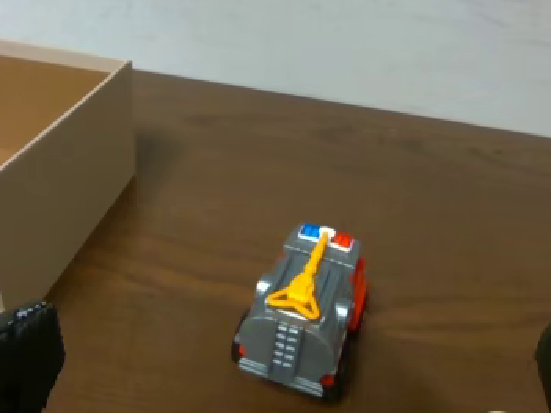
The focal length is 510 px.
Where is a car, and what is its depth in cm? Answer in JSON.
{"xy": [302, 321], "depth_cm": 23.8}
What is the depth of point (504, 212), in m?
0.454
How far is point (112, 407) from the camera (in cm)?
25.5
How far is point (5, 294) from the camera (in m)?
0.267
